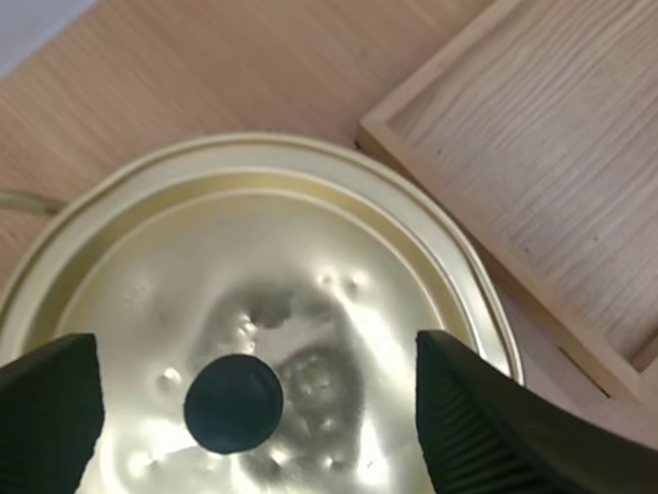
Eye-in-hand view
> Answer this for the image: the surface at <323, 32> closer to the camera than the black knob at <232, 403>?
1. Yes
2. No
2.
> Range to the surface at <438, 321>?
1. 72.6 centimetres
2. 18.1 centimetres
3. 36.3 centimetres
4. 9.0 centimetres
2.
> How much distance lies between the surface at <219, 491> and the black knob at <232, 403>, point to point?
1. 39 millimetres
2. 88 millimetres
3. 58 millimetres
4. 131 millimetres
1.
